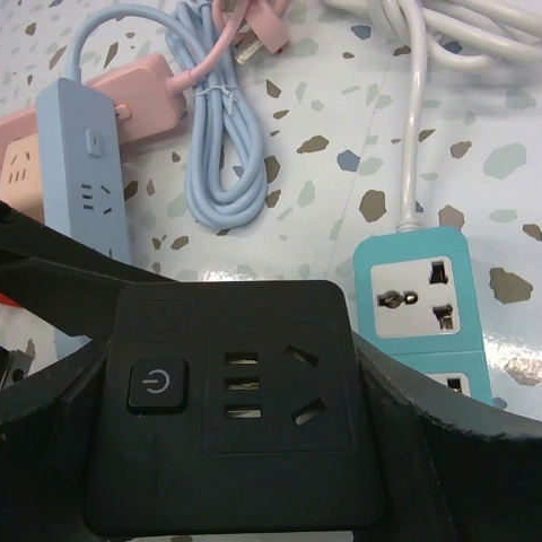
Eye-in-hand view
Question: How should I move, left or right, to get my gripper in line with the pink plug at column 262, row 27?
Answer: right

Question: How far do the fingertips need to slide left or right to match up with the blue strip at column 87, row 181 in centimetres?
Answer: left by 8.8

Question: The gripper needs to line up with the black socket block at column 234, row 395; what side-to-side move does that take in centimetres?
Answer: right by 0.1

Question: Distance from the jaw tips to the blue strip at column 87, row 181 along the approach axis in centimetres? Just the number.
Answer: 13.2

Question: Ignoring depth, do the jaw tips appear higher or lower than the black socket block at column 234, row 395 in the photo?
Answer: higher

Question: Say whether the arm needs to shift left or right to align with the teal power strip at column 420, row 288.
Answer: right

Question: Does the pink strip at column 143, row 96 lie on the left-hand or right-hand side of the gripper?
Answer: left

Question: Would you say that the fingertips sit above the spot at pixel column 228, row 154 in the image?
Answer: no

